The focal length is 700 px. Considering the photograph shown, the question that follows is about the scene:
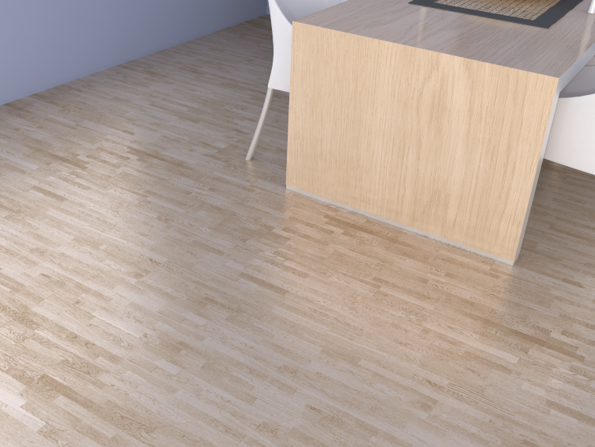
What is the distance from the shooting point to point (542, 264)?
2.60 meters

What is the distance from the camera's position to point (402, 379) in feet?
6.71

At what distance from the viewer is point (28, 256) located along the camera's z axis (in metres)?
2.50

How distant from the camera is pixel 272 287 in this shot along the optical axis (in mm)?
2404

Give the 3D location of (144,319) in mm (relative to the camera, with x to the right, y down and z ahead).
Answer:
(-488, 304, 2228)

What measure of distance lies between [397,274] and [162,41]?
2782 mm

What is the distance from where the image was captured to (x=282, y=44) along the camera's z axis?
9.58 feet

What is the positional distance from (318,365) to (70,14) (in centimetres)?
274

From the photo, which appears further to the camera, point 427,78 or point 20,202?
point 20,202

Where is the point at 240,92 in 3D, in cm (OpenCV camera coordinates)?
(-33, -75, 400)

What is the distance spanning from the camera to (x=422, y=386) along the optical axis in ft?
6.64

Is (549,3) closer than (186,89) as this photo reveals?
Yes

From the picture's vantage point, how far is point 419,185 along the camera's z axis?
2.66m

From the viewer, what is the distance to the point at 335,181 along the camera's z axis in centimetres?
287

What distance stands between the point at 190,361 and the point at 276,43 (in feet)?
4.82

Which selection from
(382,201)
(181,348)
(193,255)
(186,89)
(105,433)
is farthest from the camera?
(186,89)

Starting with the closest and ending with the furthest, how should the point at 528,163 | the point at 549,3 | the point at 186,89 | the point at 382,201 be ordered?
the point at 528,163 → the point at 382,201 → the point at 549,3 → the point at 186,89

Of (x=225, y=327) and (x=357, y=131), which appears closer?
(x=225, y=327)

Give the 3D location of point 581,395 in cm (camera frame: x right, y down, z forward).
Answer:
(82, 49, 202)

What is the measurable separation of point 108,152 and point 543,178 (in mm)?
2012

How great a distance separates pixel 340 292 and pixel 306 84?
2.83 feet

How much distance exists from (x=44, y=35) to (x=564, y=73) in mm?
2744

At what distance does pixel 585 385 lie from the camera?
2.06 meters
